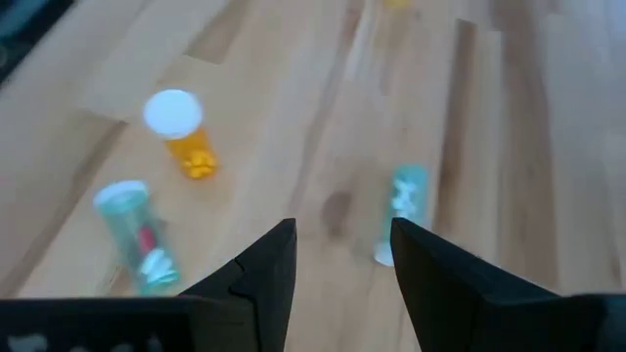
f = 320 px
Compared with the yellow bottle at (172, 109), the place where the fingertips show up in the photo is lower.
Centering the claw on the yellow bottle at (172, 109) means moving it 8cm left and 3cm up.
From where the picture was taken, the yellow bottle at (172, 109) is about 16cm away.
